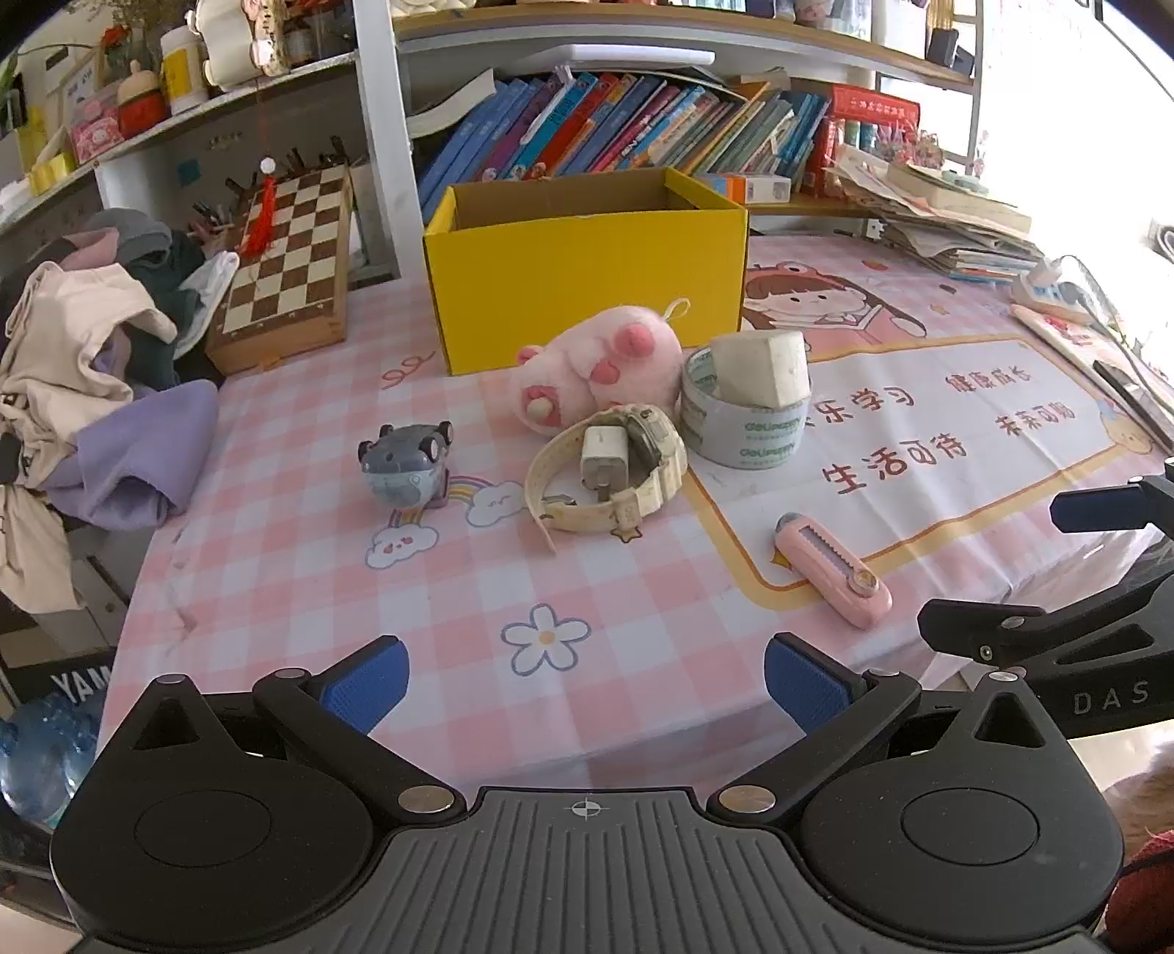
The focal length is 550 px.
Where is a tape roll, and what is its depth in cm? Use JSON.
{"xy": [742, 426], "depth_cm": 30.4}
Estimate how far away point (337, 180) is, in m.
0.525
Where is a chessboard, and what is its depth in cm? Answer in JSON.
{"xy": [290, 257], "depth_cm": 47.3}
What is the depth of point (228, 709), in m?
0.078
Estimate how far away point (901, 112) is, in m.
0.669
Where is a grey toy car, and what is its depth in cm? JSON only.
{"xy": [408, 463], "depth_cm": 27.2}
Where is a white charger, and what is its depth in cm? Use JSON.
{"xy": [604, 450], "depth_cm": 30.2}
